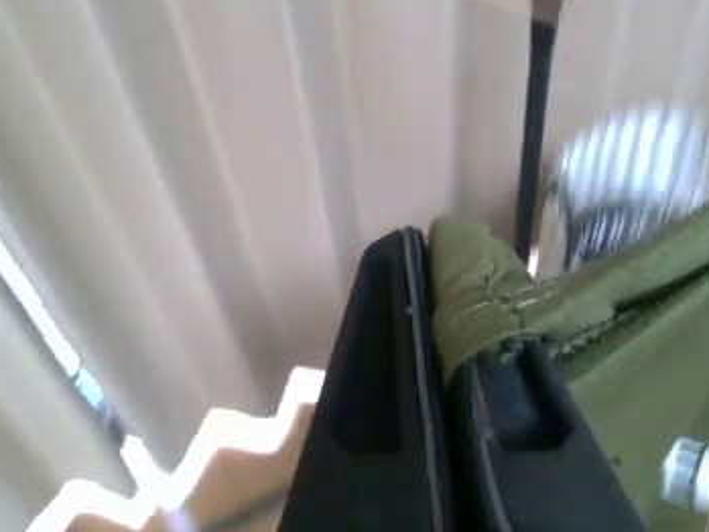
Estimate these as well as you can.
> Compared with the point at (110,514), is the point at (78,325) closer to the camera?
Yes.
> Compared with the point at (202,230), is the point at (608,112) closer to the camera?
No.
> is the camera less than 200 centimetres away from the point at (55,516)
Yes.
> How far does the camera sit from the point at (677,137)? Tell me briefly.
Estimated at 102.1 centimetres.
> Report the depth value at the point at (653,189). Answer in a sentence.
The depth is 108.0 centimetres.
